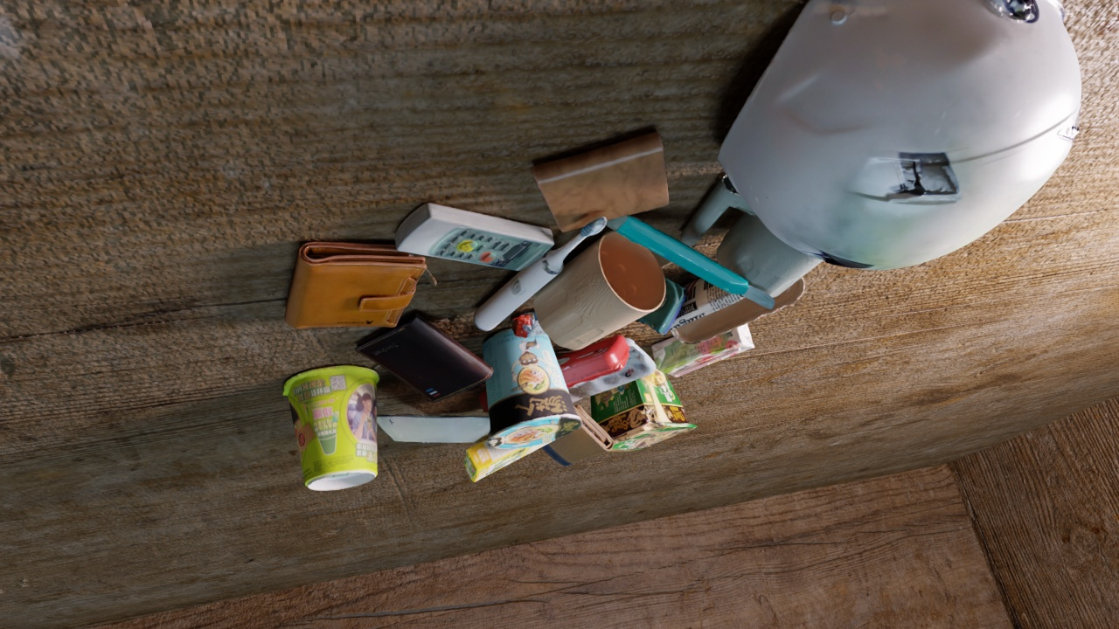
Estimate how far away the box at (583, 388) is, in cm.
103.7
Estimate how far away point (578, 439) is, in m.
1.090
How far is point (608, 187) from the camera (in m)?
0.646
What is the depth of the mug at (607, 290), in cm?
78.4
